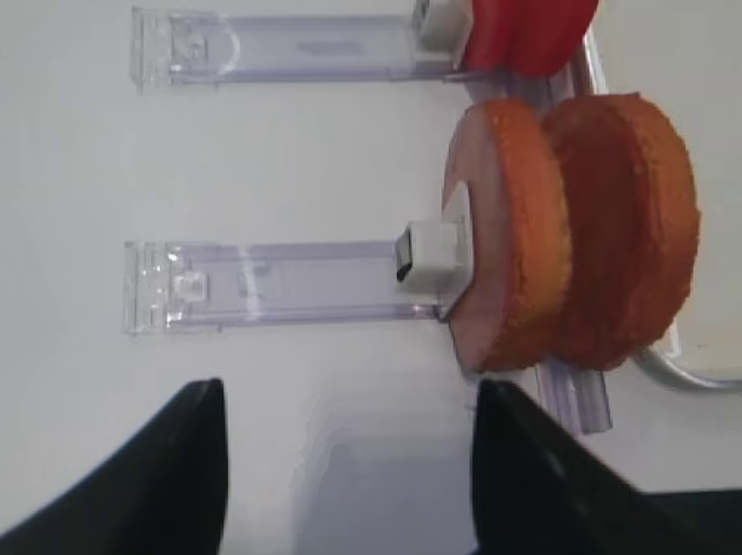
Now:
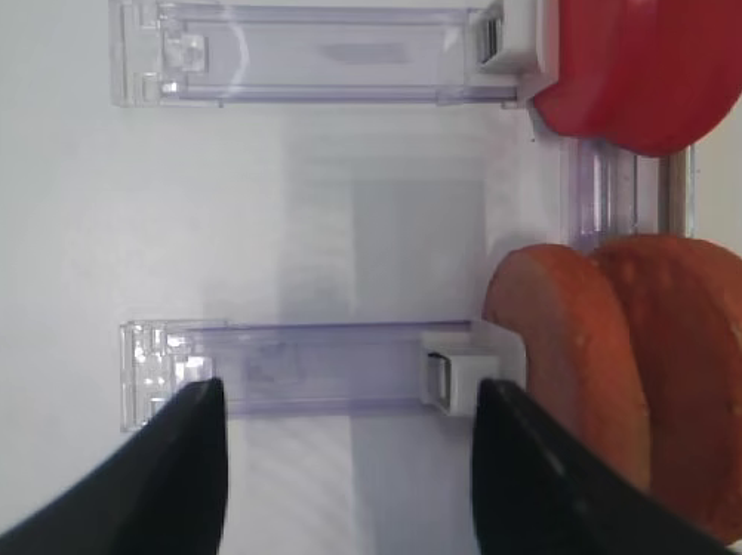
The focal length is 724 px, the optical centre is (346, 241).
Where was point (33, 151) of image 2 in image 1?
[64, 115]
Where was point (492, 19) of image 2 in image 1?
[423, 2]
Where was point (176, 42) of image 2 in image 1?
[183, 40]
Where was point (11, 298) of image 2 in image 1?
[35, 226]
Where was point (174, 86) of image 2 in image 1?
[179, 67]
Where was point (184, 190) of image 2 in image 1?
[186, 143]
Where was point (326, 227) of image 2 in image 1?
[304, 170]
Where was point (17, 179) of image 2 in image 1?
[49, 136]
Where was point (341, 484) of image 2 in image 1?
[326, 389]
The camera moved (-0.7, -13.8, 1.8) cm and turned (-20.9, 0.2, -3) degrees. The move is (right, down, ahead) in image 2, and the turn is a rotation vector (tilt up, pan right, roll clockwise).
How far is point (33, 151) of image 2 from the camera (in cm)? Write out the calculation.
Match in image 1: (64, 115)
Lens distortion: small
With the camera's turn undone = (64, 115) rotated by (20.9, -0.2, 3) degrees = (34, -209)
Disparity in y = -209 − 151 = -360 px
Pixels from centre = -209 − 241 = -450 px
Depth = (focal length × move down − pixels from centre × move ahead) ÷ disparity = (724 × (-13.8) − (-450) × 1.8) ÷ (-360) = (-9991.2 − (-810)) ÷ (-360) = -9181.2 ÷ (-360) = 25.5 cm
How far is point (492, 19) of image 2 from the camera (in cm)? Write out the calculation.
Match in image 1: (423, 2)
Lens distortion: small
With the camera's turn undone = (423, 2) rotated by (20.9, -0.2, 3) degrees = (460, -343)
Disparity in y = -343 − 19 = -362 px
Pixels from centre = -343 − 241 = -584 px
Depth = (focal length × move down − pixels from centre × move ahead) ÷ disparity = (724 × (-13.8) − (-584) × 1.8) ÷ (-362) = (-9991.2 − (-1051.2)) ÷ (-362) = -8940 ÷ (-362) = 24.7 cm
